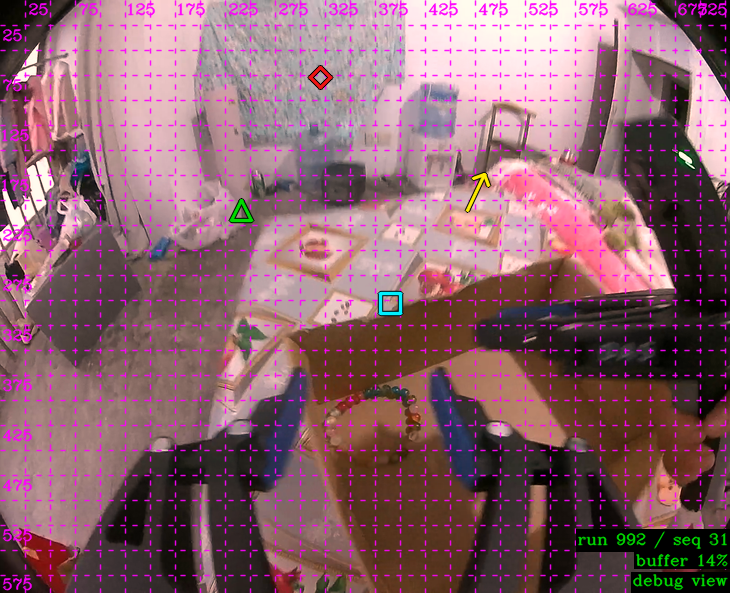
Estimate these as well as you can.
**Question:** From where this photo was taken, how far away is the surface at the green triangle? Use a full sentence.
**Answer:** The surface at the green triangle is at a depth of 4.7 feet.

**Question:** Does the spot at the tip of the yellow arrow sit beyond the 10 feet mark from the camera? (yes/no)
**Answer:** No.

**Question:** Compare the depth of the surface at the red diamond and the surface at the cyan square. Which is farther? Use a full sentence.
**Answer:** As for the surface at the red diamond and the surface at the cyan square, the farther away is the surface at the red diamond.

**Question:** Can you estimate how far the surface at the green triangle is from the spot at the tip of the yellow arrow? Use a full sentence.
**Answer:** The vector from the spot at the tip of the yellow arrow to the surface at the green triangle has a length of 5.7 feet.

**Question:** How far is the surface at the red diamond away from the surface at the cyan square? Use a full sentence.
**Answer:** The distance of the surface at the red diamond from the surface at the cyan square is about 5.6 feet.

